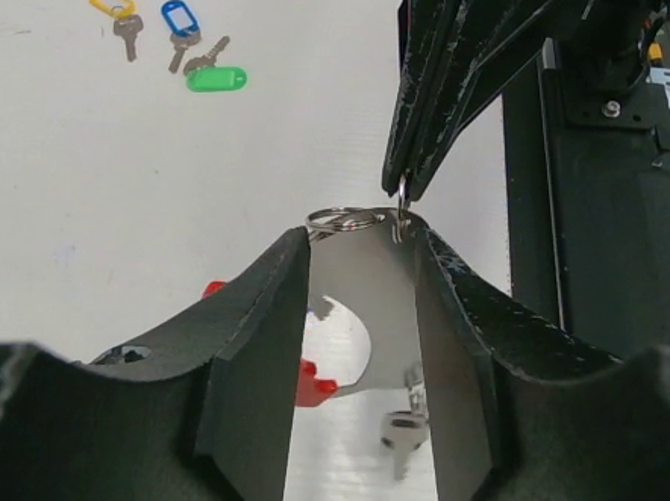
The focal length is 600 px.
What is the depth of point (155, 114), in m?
0.47
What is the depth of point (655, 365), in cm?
3.6
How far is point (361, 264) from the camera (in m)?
0.19
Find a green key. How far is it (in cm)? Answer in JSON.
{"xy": [212, 77], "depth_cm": 48.4}
